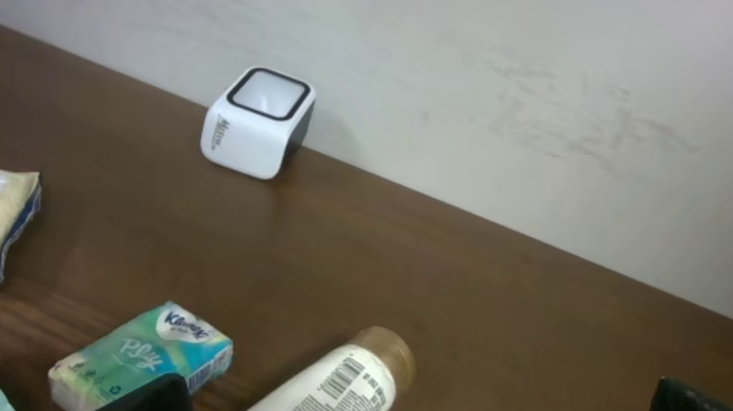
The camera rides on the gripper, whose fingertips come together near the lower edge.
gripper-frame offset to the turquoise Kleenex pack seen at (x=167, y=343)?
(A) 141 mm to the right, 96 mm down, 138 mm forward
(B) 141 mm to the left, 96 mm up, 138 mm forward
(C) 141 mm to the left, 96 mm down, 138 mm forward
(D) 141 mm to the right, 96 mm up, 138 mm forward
C
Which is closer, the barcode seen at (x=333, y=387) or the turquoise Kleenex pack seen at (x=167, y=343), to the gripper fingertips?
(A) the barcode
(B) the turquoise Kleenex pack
A
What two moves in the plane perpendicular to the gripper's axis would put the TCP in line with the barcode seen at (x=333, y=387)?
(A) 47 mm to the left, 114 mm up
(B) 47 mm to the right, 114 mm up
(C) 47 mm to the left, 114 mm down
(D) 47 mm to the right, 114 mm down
C
